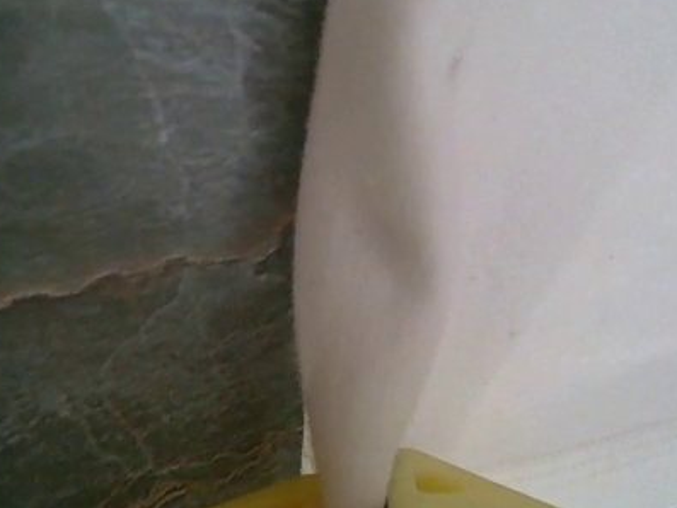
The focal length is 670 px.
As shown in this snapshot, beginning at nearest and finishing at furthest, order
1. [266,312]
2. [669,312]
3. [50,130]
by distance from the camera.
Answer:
[50,130], [266,312], [669,312]

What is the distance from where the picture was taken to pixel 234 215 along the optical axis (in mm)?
81

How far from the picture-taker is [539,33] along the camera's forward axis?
0.093 m

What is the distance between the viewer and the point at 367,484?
0.082 metres

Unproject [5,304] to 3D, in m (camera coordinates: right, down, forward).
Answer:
(-0.035, 0.005, 0.070)

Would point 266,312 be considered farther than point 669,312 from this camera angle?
No

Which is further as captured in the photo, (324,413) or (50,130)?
(324,413)

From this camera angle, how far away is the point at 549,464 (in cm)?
12.3

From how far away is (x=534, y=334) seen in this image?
112 millimetres

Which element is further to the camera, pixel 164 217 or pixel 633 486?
pixel 633 486

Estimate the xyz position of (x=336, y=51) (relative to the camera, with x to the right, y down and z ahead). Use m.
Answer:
(0.000, -0.024, 0.080)

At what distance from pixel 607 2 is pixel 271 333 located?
6.9 centimetres

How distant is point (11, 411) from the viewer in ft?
0.243

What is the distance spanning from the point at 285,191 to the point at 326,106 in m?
0.012

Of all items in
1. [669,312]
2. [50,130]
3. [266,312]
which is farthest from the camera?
[669,312]

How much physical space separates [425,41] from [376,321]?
1.42 inches

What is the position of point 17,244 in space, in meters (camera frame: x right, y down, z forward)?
(-0.033, -0.001, 0.069)

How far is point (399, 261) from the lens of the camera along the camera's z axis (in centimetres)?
8.9

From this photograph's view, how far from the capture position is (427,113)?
0.280 feet

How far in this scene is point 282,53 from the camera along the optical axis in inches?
3.06

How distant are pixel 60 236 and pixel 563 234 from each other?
0.249 ft

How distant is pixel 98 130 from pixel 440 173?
44 millimetres
